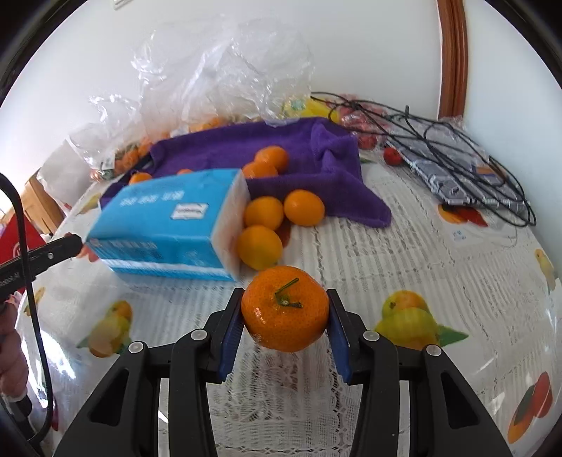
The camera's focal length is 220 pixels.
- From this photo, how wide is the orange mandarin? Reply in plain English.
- The estimated width of the orange mandarin is 4.3 cm.
